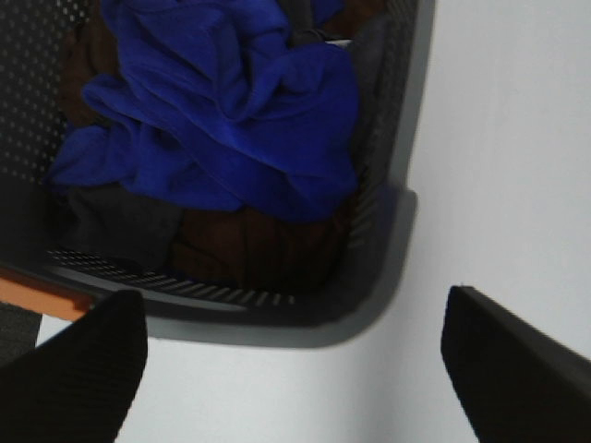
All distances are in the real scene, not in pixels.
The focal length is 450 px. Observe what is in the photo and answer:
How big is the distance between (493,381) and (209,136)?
0.871 feet

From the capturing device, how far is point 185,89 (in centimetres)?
32.9

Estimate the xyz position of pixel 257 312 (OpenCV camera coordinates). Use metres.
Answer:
(-0.021, 0.064, 0.265)

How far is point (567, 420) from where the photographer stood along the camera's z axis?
7.2cm

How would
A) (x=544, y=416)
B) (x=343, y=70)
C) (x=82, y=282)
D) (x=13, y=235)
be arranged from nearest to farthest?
1. (x=544, y=416)
2. (x=82, y=282)
3. (x=13, y=235)
4. (x=343, y=70)

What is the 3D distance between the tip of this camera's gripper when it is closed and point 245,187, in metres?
0.224

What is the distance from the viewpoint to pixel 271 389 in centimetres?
38.6

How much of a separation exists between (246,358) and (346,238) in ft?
0.450

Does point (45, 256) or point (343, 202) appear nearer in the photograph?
point (45, 256)

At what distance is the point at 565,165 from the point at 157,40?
364 millimetres

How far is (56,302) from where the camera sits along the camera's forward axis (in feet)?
0.713

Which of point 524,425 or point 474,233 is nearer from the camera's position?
point 524,425

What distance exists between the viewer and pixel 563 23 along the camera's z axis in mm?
440

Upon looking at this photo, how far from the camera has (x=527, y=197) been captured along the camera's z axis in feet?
1.349

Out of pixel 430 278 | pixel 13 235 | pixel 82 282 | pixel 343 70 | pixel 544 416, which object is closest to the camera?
pixel 544 416

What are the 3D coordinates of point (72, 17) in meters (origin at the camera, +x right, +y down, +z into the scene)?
(-0.176, -0.146, 0.366)

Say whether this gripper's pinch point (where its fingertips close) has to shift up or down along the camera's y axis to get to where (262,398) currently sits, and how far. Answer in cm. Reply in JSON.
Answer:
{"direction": "down", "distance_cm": 13.3}

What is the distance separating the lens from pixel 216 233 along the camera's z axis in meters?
0.346

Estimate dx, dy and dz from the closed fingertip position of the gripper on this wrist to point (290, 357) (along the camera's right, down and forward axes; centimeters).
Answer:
(-0.3, 10.1, 26.9)

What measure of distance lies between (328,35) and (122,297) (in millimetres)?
325

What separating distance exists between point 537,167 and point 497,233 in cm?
7.3

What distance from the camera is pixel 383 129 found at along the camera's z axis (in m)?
0.331

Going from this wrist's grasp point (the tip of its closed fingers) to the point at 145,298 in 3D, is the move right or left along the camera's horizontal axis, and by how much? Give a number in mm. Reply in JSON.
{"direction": "left", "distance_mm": 80}

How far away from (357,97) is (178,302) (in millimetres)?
198

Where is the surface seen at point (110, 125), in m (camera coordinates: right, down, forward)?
(-0.144, -0.060, 0.359)

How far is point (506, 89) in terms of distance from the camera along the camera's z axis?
0.428 metres
